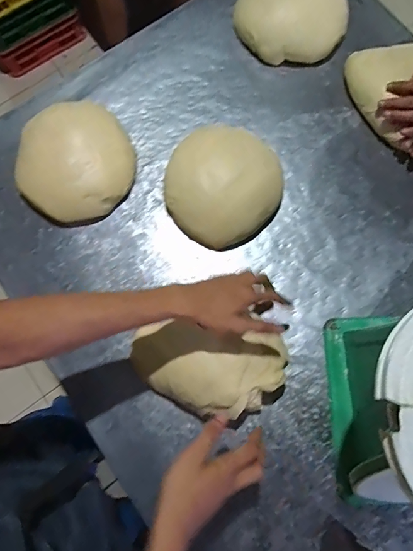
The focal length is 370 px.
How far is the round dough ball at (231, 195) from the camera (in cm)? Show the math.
Endpoints: (221, 124), (221, 251)
True size ≈ 21.2 cm
Size in pixels = 251 - 124 = 127 px
Depth = focal length · true size / size in pixels = 370 · 21.2 / 127 = 61.8 cm
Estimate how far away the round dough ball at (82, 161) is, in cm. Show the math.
Endpoints: (73, 101), (73, 224)
True size ≈ 21.3 cm
Size in pixels = 224 - 101 = 123 px
Depth = focal length · true size / size in pixels = 370 · 21.3 / 123 = 64.1 cm
